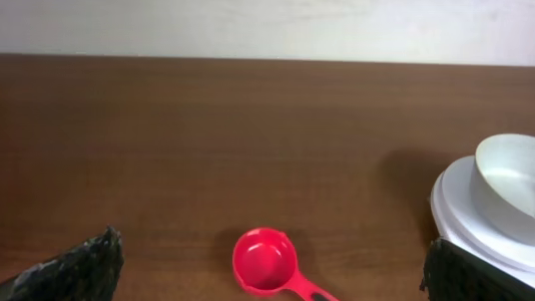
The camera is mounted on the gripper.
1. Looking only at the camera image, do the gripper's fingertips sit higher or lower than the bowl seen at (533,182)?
lower
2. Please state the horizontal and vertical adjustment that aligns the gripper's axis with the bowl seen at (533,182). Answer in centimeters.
right by 27.9 centimeters / down by 12.5 centimeters
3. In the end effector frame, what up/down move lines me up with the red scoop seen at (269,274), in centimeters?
down by 17.7 centimeters
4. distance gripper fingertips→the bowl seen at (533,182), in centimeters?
38.0 centimeters
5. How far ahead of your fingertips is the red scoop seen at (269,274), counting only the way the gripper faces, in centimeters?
14.8 centimeters
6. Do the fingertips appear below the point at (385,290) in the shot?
no
